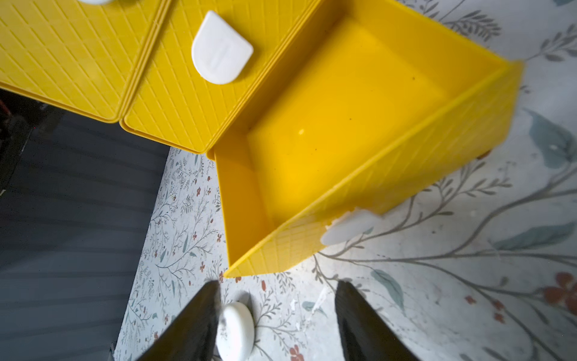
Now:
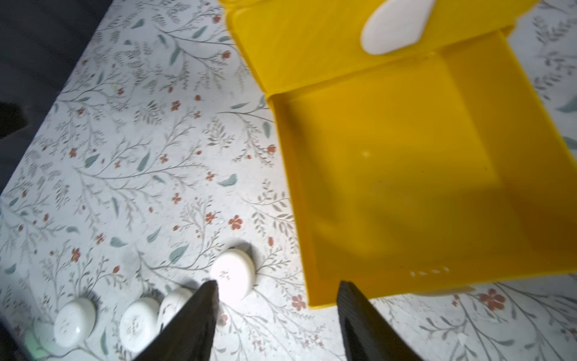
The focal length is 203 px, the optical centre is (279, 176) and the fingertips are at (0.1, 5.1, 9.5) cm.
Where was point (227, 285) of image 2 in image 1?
[225, 347]
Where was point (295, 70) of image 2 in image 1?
[202, 126]
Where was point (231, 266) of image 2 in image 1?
[228, 322]
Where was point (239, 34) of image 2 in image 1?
[140, 130]
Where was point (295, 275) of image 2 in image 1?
[288, 320]
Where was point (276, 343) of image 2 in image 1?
out of view
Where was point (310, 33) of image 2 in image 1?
[179, 100]
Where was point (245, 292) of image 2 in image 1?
[242, 352]
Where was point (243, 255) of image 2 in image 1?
[240, 307]
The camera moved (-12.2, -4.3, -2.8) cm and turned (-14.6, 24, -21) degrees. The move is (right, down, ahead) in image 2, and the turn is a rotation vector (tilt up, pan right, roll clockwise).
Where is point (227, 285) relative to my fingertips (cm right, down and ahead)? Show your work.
Same point in image 1: (225, 347)
Lens distortion: small
With the camera's turn undone = (225, 347) rotated by (14.6, -24, 21) degrees = (76, 259)
Parallax in x = 76 - 227 = -151 px
Pixels from centre = 76 - 279 = -203 px
Depth = (focal length · move right - pixels from centre · move ahead) / parallax = (203 · (-12.2) - (-203) · (-2.8)) / (-151) = (-2476.6 - 568.4) / (-151) = -3045 / (-151) = 20.2 cm
Right of the camera ≈ -5.2 cm
Down from the camera ≈ 10.1 cm
From the fingertips = (right, down, depth) - fingertips = (-5.2, 10.1, 20.2) - (0.1, 5.1, 9.5) = (-5.3, 5.0, 10.7) cm
Between the fingers? no
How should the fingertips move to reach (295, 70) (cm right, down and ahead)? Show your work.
Same point in image 1: (202, 126)
Lens distortion: small
With the camera's turn undone = (202, 126) rotated by (14.6, -24, 21) degrees = (107, -18)
Parallax in x = 107 - 295 = -188 px
Pixels from centre = 107 - 279 = -172 px
Depth = (focal length · move right - pixels from centre · move ahead) / parallax = (203 · (-12.2) - (-172) · (-2.8)) / (-188) = (-2476.6 - 481.6) / (-188) = -2958.2 / (-188) = 15.7 cm
Right of the camera ≈ 1.3 cm
Down from the camera ≈ -7.7 cm
From the fingertips = (right, down, depth) - fingertips = (1.3, -7.7, 15.7) - (0.1, 5.1, 9.5) = (1.2, -12.8, 6.2) cm
Between the fingers? no
